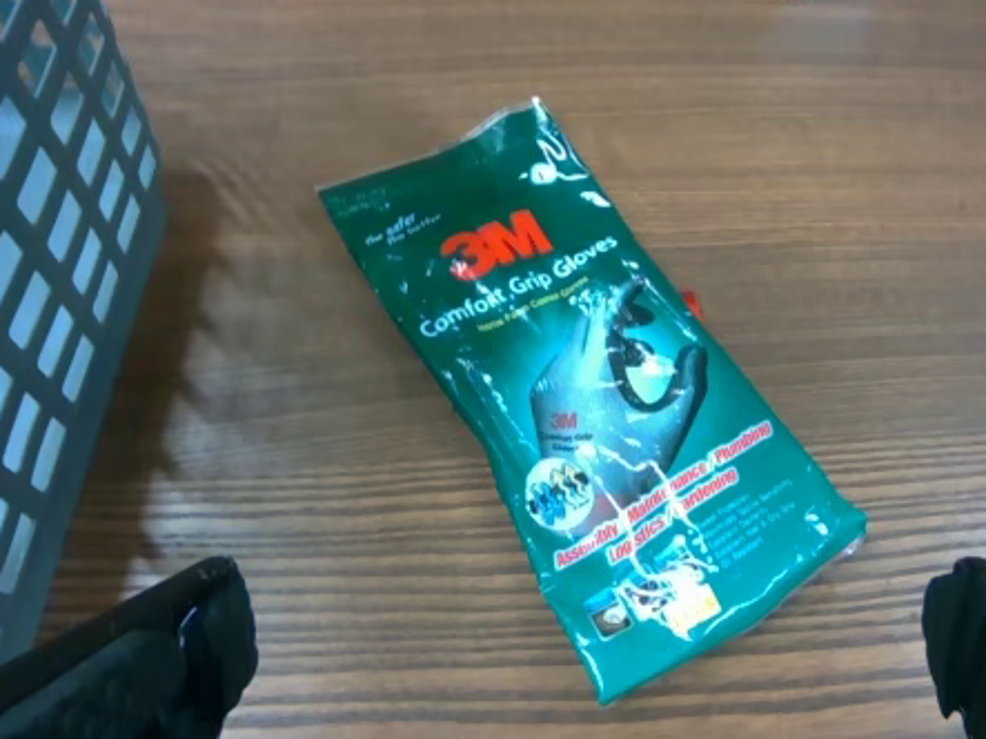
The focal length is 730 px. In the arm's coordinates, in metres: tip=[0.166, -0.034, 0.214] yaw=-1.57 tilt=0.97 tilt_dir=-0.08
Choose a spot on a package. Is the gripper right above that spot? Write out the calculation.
Package: at (679, 515)
Spot straight below the gripper: (530, 696)
Error right in the image ≈ 0.060 m
Error up in the image ≈ 0.071 m
Image right, in the arm's axes = (cos(yaw), sin(yaw)) = (cos(-1.57), sin(-1.57)) = (0.001, -1.000)
Image up, in the arm's axes = (-sin(yaw), cos(yaw)) = (1.000, 0.001)
Move = error right × image right + error up × image up = 0.060 × (0.001, -1.000) + 0.071 × (1.000, 0.001) = (0.071, -0.060) m
Target = tip + move = (0.166, -0.034) + (0.071, -0.060) = (0.237, -0.094) m
Distance to move = √(0.071² + (-0.060)²) = 0.093 m
Lined up (within 0.02 m)? 0.093 ≥ 0.02, so no
